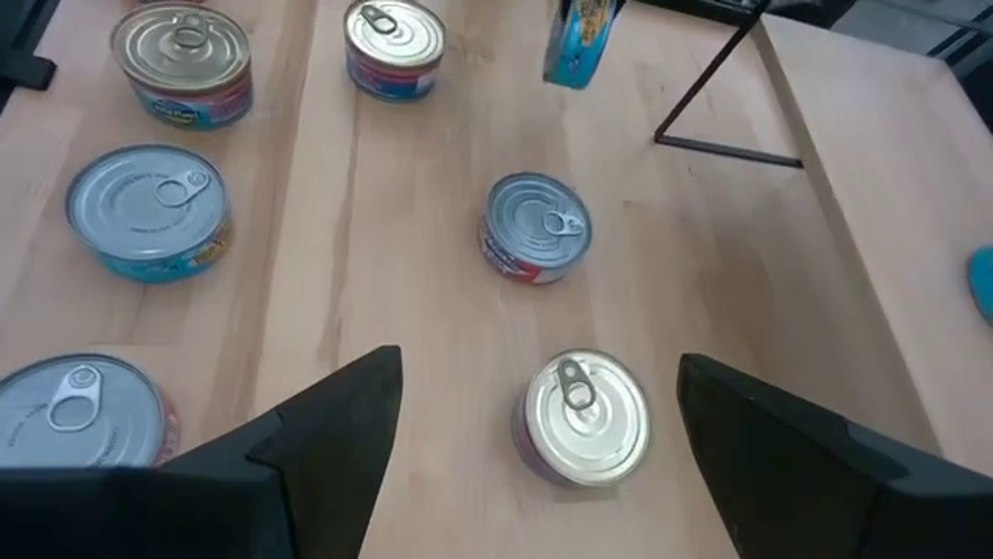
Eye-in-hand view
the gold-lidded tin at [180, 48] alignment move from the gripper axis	left by 23.2 centimetres, up by 8.6 centimetres
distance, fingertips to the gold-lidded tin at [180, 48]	37.6 centimetres
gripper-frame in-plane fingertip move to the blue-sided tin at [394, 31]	left by 9.8 centimetres, up by 10.4 centimetres
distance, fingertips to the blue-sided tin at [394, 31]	39.0 centimetres
